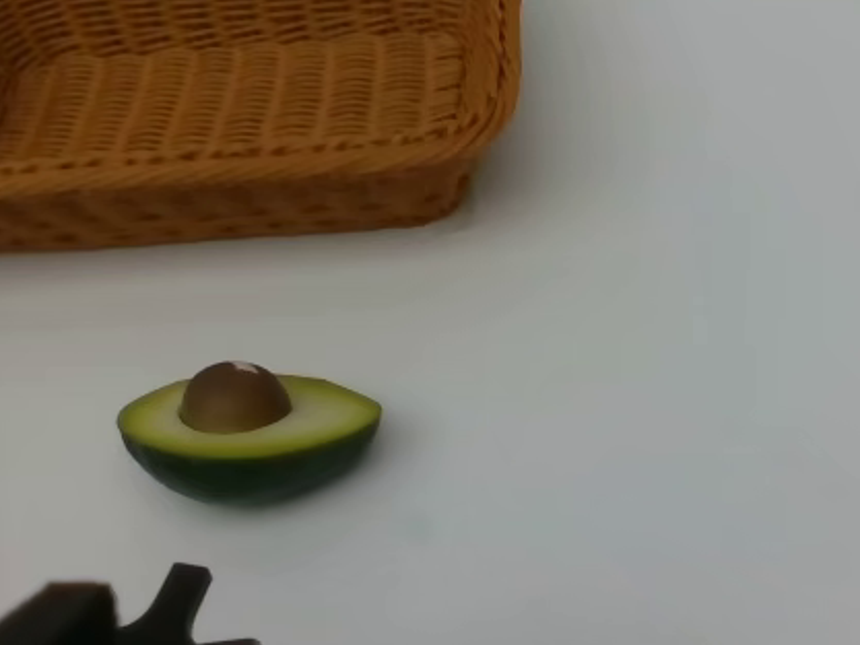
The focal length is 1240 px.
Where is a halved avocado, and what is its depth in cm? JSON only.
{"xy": [306, 450], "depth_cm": 43.3}
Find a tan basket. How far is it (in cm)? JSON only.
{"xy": [291, 75], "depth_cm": 63.4}
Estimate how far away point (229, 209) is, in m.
0.529
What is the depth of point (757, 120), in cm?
58.1
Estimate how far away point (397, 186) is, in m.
0.518
